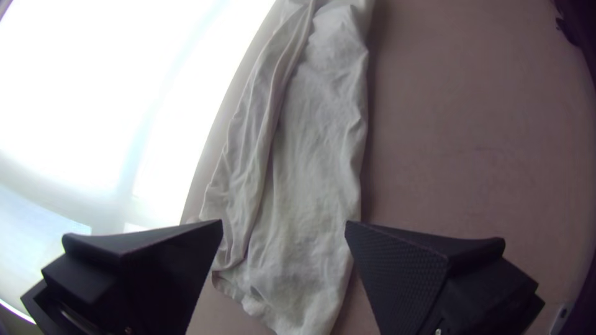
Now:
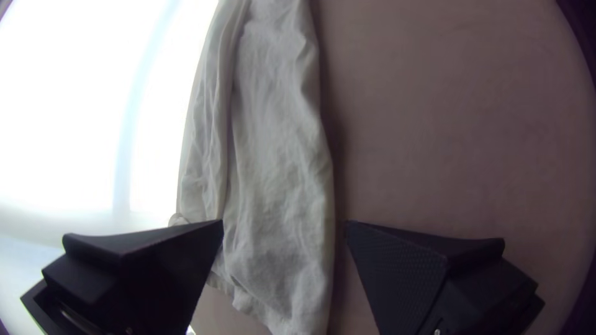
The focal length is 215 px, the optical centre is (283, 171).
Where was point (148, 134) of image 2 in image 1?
[170, 130]
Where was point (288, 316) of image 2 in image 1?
[299, 325]
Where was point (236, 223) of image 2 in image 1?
[265, 244]
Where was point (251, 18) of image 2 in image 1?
[306, 60]
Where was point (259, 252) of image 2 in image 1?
[286, 273]
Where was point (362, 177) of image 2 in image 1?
hidden
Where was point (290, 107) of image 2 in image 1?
[335, 169]
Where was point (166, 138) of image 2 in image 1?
[187, 138]
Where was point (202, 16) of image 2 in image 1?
[244, 26]
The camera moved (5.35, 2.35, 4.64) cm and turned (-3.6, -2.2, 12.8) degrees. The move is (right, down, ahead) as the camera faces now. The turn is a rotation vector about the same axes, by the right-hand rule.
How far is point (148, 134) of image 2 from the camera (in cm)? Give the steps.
In image 1: (170, 130)
Lens distortion: too large to triangulate
Depth by eye ≈ 51.9 cm
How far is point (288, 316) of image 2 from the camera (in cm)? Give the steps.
In image 1: (299, 325)
Lens distortion: too large to triangulate
Depth by eye ≈ 14.4 cm
